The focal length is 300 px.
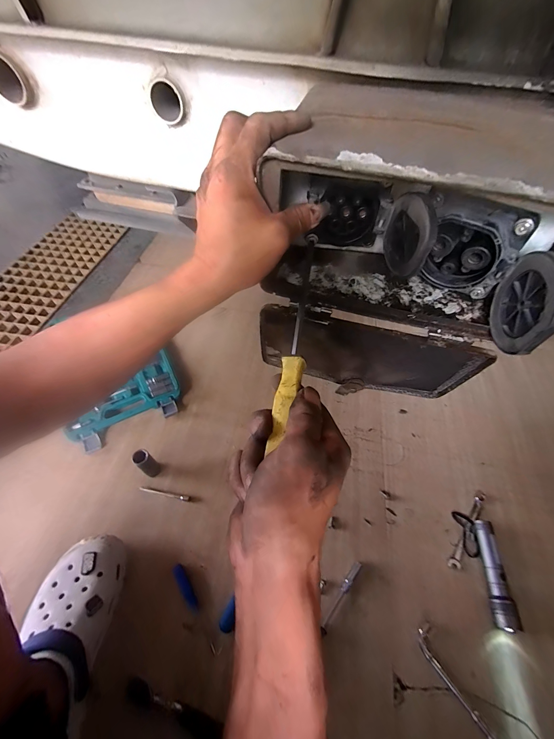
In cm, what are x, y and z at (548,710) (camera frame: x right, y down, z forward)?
(34.7, 43.5, 38.0)

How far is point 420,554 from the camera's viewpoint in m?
0.497

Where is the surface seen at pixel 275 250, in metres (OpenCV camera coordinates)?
(-0.001, -0.095, 0.237)

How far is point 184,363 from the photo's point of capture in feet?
2.397

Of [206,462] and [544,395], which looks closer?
[206,462]

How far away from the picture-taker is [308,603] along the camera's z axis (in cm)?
16.0

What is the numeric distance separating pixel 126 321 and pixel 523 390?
0.816 metres

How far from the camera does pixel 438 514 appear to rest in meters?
0.539

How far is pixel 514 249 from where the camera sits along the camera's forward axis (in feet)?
0.821

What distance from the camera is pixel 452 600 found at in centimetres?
45.1

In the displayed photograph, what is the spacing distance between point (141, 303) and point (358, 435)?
20.28 inches

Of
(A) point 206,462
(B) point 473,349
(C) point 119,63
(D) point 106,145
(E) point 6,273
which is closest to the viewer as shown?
(B) point 473,349

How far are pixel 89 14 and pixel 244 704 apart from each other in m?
0.600

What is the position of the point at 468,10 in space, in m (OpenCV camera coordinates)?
(0.176, -0.331, 0.274)

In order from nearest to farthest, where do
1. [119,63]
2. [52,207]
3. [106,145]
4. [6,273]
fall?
[119,63], [106,145], [6,273], [52,207]

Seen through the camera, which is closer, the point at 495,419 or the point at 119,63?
the point at 119,63

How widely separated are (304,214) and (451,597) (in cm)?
57.4

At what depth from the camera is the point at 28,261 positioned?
95.8 cm

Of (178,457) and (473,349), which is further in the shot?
(178,457)

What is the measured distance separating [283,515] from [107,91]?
0.513m

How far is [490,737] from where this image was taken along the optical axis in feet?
1.146

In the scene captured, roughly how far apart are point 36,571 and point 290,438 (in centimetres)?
57.1

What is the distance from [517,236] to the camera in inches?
9.63
